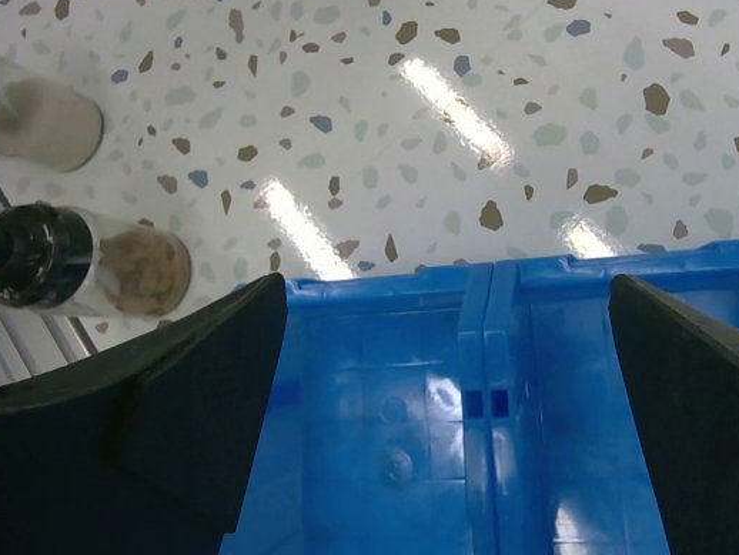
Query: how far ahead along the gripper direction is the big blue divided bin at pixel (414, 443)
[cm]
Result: 3.3 cm
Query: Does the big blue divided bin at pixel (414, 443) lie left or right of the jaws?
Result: left
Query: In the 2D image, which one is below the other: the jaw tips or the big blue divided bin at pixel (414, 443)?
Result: the big blue divided bin at pixel (414, 443)
